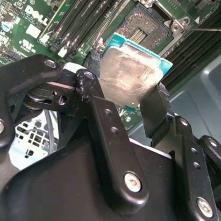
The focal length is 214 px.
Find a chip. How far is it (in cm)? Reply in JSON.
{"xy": [133, 78], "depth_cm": 14.3}
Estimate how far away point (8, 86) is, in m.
0.078
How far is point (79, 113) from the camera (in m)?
0.095
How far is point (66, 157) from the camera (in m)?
0.067
